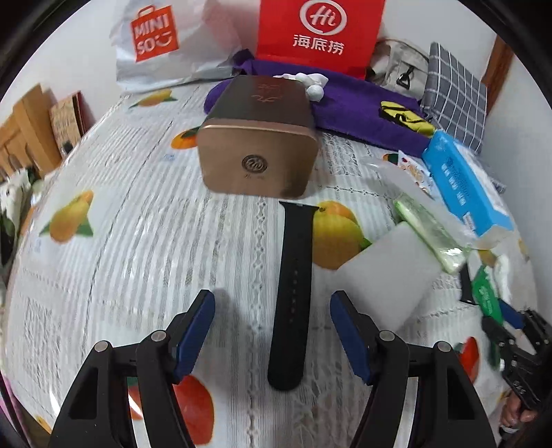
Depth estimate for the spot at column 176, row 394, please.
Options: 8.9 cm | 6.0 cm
8.9 cm
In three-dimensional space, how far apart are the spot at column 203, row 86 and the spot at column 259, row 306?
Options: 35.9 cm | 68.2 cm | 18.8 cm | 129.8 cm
35.9 cm
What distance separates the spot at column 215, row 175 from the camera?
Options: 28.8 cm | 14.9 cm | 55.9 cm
14.9 cm
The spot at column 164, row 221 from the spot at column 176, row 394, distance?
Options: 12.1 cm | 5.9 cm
12.1 cm
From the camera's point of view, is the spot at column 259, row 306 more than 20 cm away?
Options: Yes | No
No
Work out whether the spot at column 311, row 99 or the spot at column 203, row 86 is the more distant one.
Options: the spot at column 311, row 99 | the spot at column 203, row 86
the spot at column 203, row 86
